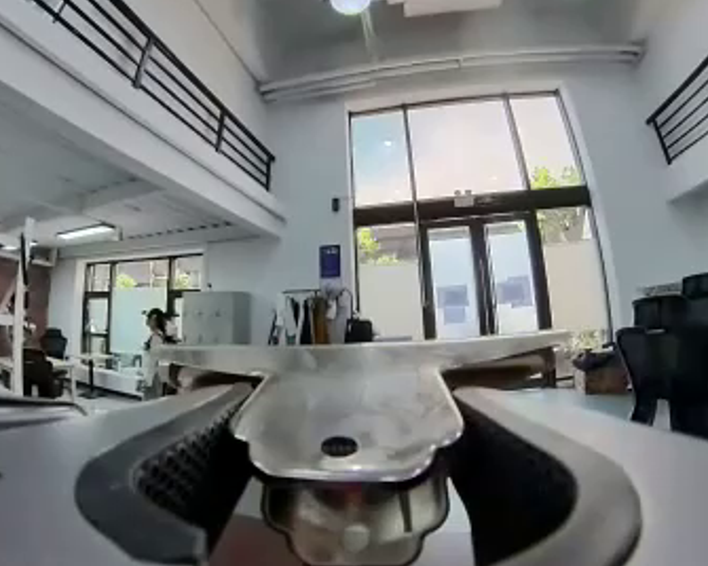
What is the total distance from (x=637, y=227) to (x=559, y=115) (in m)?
2.044

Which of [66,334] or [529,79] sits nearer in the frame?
[529,79]

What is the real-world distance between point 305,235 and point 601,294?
4113 millimetres

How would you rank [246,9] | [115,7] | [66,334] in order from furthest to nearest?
[66,334], [246,9], [115,7]

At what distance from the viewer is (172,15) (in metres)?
2.390

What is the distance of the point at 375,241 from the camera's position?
14.373ft

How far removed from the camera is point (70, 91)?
1381 millimetres

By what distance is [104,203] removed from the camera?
2.801 meters

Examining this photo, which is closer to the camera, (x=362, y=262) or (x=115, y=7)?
(x=115, y=7)

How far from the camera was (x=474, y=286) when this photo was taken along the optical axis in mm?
4092

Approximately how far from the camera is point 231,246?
4.447 meters

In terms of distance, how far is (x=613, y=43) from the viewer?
3.156 metres

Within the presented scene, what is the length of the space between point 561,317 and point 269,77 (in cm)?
556.7

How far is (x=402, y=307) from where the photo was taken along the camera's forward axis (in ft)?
13.971

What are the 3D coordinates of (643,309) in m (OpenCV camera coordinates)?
(1.385, 0.178, 1.233)

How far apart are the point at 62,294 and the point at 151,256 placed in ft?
8.108

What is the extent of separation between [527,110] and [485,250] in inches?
92.16

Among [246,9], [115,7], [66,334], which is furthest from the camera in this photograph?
[66,334]

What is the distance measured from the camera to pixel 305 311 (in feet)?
12.519

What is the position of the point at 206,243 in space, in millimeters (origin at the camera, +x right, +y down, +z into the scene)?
(-2241, -547, 4519)

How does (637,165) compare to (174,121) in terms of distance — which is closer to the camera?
(174,121)

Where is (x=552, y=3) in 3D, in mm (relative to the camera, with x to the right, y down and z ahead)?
(3159, -4208, 3276)

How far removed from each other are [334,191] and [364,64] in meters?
1.966
